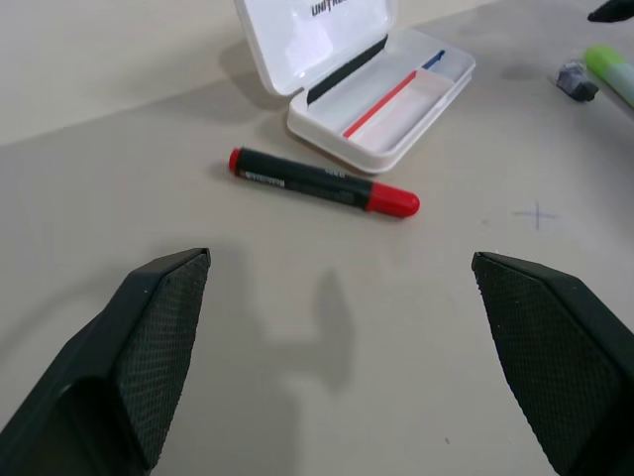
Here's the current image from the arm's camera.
**Point (579, 399) and point (310, 163): how much farther off is the second one?**
around 203 millimeters

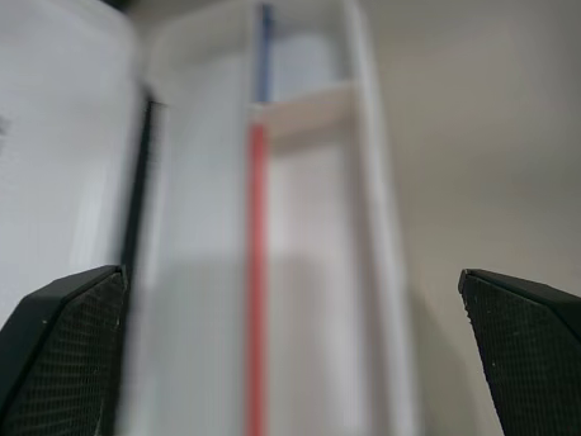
**Point (549, 377) and point (357, 118): how much farther off is the second one?**
around 107 millimeters

